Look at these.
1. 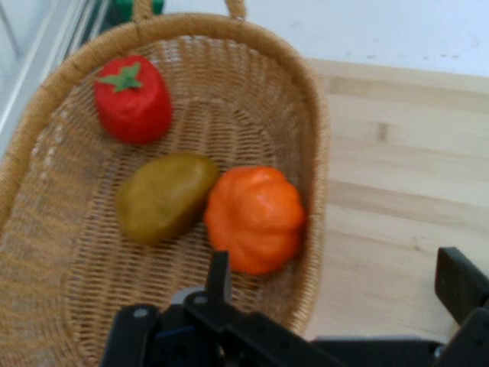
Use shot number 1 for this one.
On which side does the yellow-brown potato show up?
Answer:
left
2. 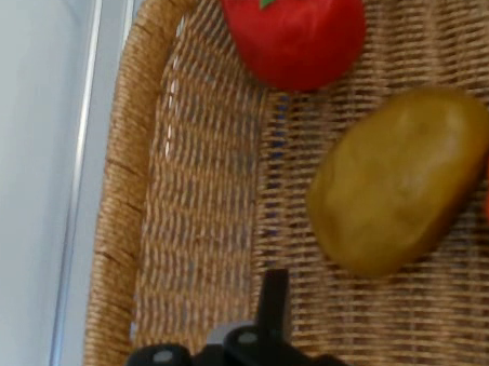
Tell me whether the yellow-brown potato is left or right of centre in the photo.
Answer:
right
